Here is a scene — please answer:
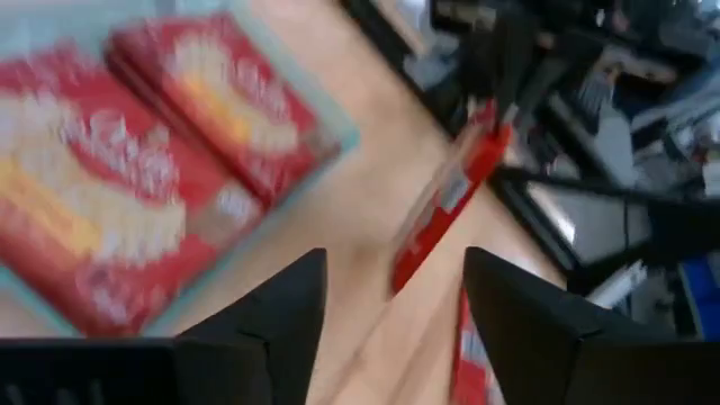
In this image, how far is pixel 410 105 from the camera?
54.5 cm

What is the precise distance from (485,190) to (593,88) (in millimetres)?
743

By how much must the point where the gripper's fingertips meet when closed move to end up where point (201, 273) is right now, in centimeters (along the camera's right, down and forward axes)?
(-9.5, 1.7, 8.1)

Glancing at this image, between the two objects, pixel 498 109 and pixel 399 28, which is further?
pixel 399 28

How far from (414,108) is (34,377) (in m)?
0.550

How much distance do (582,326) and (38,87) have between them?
26.3 centimetres

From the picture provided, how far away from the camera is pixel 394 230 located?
0.394 m

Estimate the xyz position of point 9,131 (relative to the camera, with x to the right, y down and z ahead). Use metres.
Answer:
(-0.172, -0.036, 0.175)

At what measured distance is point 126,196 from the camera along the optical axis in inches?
7.48

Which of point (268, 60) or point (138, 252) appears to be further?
point (268, 60)

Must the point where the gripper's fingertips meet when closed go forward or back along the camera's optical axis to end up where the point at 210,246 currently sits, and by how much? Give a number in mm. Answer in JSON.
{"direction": "forward", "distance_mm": 89}

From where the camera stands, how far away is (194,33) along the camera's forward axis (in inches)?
10.25

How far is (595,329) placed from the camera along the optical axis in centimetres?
6.0

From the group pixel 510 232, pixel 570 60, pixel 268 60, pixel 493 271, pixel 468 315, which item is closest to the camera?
pixel 493 271

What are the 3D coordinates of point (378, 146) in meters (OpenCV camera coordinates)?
(0.019, -0.073, 0.449)

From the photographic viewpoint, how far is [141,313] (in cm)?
17.1

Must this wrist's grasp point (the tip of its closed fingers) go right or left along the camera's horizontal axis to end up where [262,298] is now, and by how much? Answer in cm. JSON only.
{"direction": "left", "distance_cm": 3.0}

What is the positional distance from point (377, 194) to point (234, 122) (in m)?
0.186

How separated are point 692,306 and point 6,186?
3.377 metres

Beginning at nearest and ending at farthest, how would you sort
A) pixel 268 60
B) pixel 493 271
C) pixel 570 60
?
1. pixel 493 271
2. pixel 570 60
3. pixel 268 60

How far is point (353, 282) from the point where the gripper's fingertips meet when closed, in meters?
0.226

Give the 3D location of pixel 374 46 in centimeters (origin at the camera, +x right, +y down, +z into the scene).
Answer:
(1.7, -24.7, 56.2)

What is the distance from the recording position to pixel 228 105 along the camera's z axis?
0.842 ft

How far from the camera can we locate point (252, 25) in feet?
1.037

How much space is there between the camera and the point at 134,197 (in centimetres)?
19.2

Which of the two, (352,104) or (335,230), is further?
(352,104)

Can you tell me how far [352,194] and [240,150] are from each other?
15.1cm
